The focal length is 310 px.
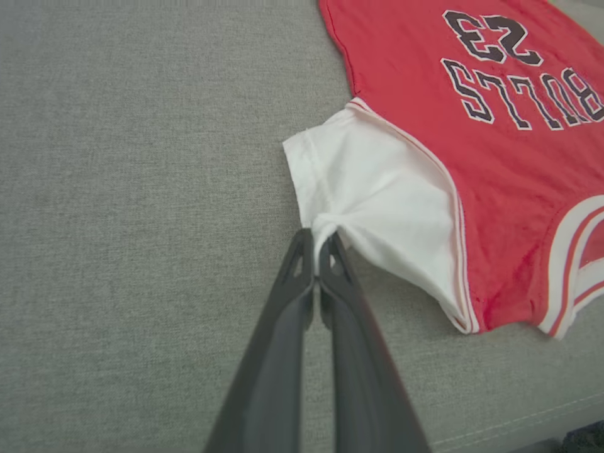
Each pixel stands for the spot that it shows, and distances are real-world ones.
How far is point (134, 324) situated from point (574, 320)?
0.238m

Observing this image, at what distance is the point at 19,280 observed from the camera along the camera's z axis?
13.5 cm

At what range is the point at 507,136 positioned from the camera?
0.703 feet

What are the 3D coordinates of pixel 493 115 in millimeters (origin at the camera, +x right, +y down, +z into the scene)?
(141, -82, 219)

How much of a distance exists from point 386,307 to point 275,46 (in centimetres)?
19.4

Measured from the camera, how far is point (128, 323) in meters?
0.138

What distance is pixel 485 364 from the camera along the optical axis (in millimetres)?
161

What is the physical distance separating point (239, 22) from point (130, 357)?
0.231 metres

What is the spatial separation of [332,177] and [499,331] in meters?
0.125

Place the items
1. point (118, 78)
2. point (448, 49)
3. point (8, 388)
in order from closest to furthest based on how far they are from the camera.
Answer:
point (8, 388) < point (118, 78) < point (448, 49)

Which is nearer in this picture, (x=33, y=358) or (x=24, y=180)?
(x=33, y=358)

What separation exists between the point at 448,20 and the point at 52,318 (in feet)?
1.133

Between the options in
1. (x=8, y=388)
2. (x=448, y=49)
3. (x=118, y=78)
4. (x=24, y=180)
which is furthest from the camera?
(x=448, y=49)

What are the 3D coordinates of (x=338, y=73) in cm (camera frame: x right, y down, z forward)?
(2.6, -11.1, 21.8)

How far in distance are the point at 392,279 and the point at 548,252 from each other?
4.09 inches

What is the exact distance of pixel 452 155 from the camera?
199mm

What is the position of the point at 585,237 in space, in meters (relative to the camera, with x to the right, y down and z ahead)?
(0.183, 0.007, 0.190)

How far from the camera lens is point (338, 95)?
0.209m

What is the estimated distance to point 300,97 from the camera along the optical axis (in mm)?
202

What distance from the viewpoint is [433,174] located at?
0.182 meters

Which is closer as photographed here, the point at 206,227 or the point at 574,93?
the point at 206,227

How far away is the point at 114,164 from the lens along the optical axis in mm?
161

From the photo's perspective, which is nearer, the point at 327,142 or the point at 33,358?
the point at 33,358
